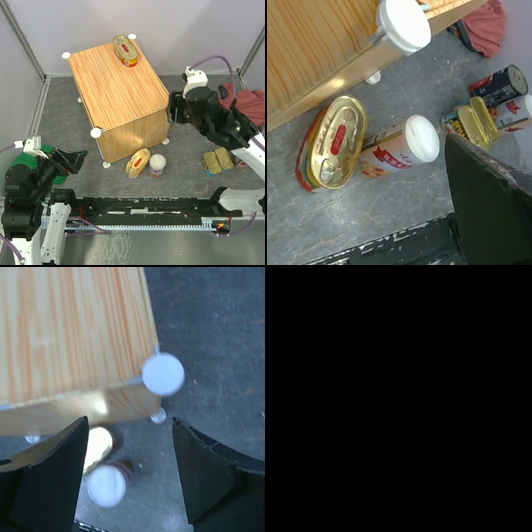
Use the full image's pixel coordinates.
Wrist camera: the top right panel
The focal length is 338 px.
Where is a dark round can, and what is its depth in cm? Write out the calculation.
Pixel: (499, 85)
Endpoints: (491, 74), (505, 102)
Apparent size = sqrt((505 - 491)^2 + (102 - 74)^2) = 31 px
Physical size: about 7.0 cm
Depth = focal length * physical size / apparent size = 338 * 7.0 / 31 = 76.3 cm
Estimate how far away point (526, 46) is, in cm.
91.2
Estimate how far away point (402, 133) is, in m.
0.448
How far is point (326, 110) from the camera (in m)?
0.477
